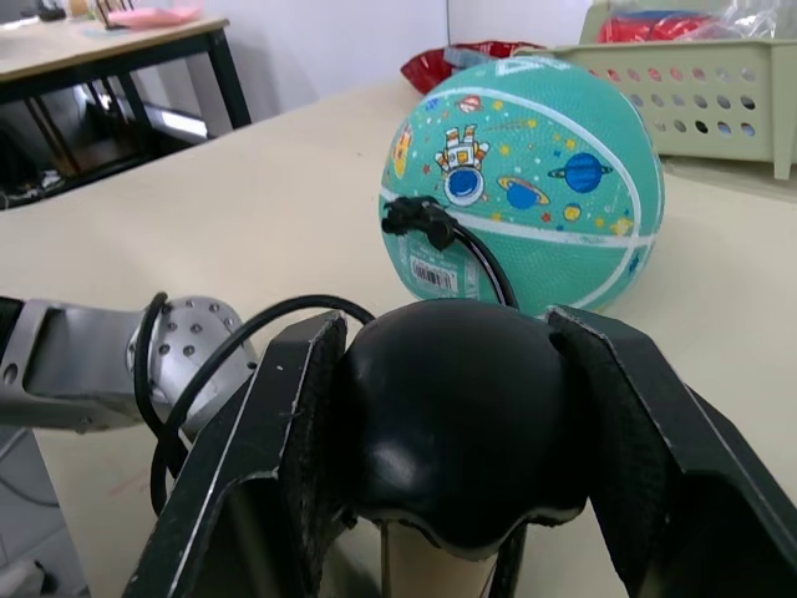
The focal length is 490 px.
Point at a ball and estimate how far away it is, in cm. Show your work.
Location: (529, 148)
Edge pixels: (422, 102), (649, 252)
Apparent size = sqrt((649 - 422)^2 + (252 - 102)^2) = 272 px
True size ≈ 13.9 cm
Depth = focal length * true size / apparent size = 490 * 13.9 / 272 = 25.0 cm
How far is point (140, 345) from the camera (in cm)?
22.7
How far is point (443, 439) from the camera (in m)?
0.07
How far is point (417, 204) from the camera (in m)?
0.24
